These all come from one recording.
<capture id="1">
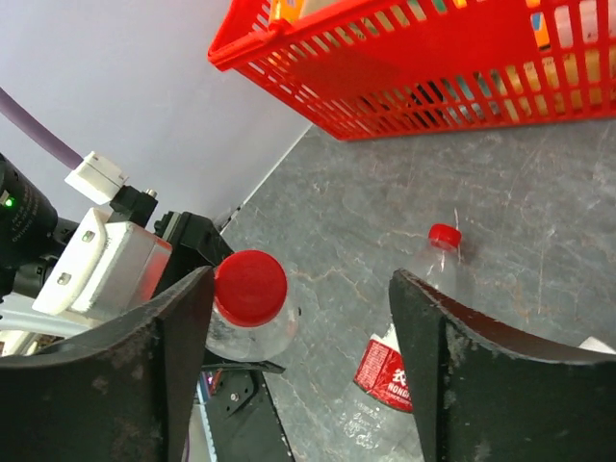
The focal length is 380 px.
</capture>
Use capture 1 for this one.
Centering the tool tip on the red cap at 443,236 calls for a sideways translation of 0.143 metres to the right.
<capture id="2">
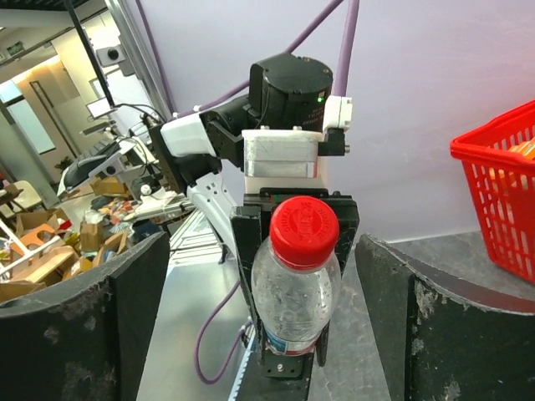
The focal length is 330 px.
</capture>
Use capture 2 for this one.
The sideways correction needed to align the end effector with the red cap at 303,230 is 0.019 metres to the right.
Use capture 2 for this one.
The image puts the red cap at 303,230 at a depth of 0.148 metres.
